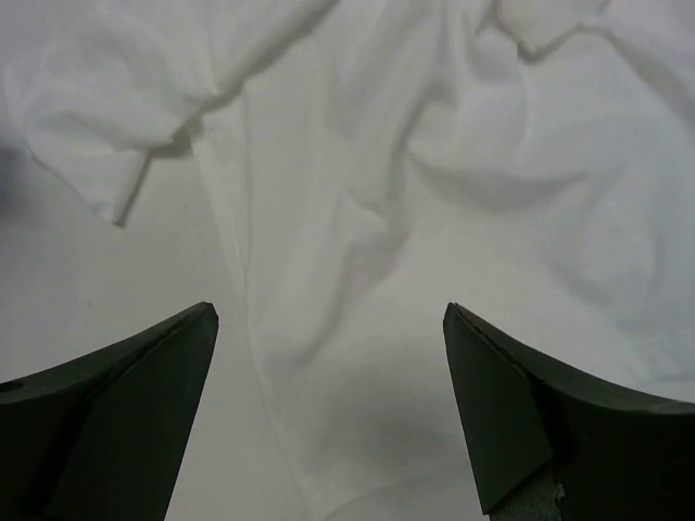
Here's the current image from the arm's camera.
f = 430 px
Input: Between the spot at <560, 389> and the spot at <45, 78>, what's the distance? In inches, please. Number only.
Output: 18.6
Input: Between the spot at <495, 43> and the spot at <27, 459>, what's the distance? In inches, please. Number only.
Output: 13.0
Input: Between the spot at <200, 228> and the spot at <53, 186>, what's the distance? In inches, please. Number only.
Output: 6.2
